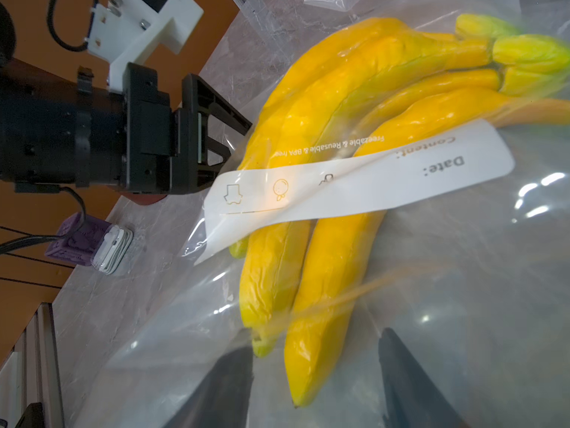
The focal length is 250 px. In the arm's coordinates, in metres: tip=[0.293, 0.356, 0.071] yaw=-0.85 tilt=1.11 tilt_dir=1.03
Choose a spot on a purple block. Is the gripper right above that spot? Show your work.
Purple block: pixel (75, 240)
Spot straight below the gripper: (373, 350)
Offset right in the image ≈ -0.422 m
Offset up in the image ≈ 0.136 m
Image right, in the arm's axes = (cos(yaw), sin(yaw)) = (cos(-0.85), sin(-0.85)) = (0.660, -0.751)
Image up, in the arm's axes = (-sin(yaw), cos(yaw)) = (0.751, 0.660)
Move = offset right × image right + offset up × image up = -0.422 × (0.660, -0.751) + 0.136 × (0.751, 0.660) = (-0.176, 0.407) m
Target = tip + move = (0.293, 0.356) + (-0.176, 0.407) = (0.117, 0.763) m
Length of the move = √((-0.176)² + 0.407²) = 0.443 m
Lined up (within 0.02 m)? 0.443 ≥ 0.02, so no
